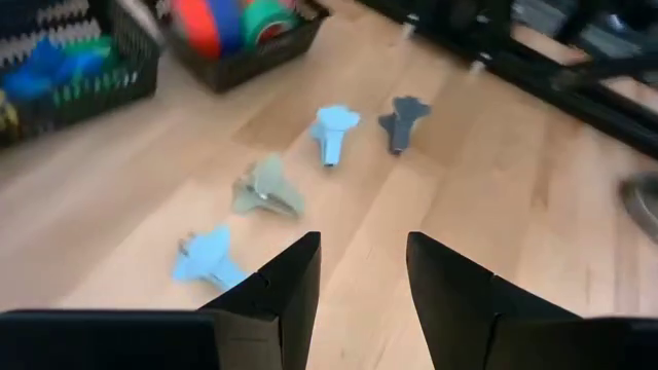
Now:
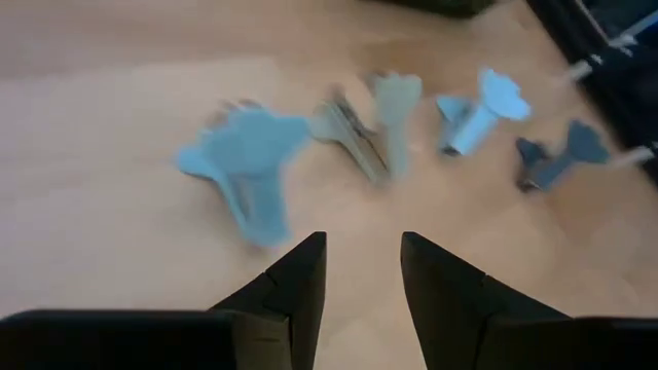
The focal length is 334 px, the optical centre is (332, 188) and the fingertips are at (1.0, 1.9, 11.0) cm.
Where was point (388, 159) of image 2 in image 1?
[288, 203]
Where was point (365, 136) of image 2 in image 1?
[268, 197]
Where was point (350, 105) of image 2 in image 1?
[249, 183]
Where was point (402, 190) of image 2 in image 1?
[312, 210]
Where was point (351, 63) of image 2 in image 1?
[239, 145]
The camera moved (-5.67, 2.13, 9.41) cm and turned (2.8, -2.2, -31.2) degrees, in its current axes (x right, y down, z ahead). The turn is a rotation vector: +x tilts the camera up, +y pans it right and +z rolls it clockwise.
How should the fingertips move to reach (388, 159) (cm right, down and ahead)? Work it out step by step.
In image 1: (288, 203)
Lens distortion: small
With the camera's turn undone = (288, 203) rotated by (-2.8, 2.2, 31.2) degrees = (295, 197)
Disparity in x = 295 - 388 = -93 px
Pixels from centre = 295 - 332 = -37 px
Depth = (focal length × move right - pixels from centre × move ahead) / disparity = (334 × (-5.67) - (-37) × 9.41) / (-93) = (-1893.78 - (-348.17)) / (-93) = -1545.61 / (-93) = 16.6 cm
Right of the camera = (x - centre x) × depth / focal length = (388 - 332) × 16.6 / 334 = 2.8 cm
Down from the camera = (y - centre y) × depth / focal length = (159 - 188) × 16.6 / 334 = -1.4 cm
Offset = (right, down, depth) - fingertips = (2.8, -1.4, 16.6) - (1.0, 1.9, 11.0) = (1.8, -3.3, 5.6) cm
Between the fingers? no
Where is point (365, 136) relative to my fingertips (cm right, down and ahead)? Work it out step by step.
In image 1: (268, 197)
Lens distortion: small
With the camera's turn undone = (268, 197) rotated by (-2.8, 2.2, 31.2) degrees = (281, 182)
Disparity in x = 281 - 365 = -84 px
Pixels from centre = 281 - 332 = -51 px
Depth = (focal length × move right - pixels from centre × move ahead) / disparity = (334 × (-5.67) - (-51) × 9.41) / (-84) = (-1893.78 - (-479.91)) / (-84) = -1413.87 / (-84) = 16.8 cm
Right of the camera = (x - centre x) × depth / focal length = (365 - 332) × 16.8 / 334 = 1.7 cm
Down from the camera = (y - centre y) × depth / focal length = (136 - 188) × 16.8 / 334 = -2.6 cm
Offset = (right, down, depth) - fingertips = (1.7, -2.6, 16.8) - (1.0, 1.9, 11.0) = (0.7, -4.5, 5.8) cm
Between the fingers? no
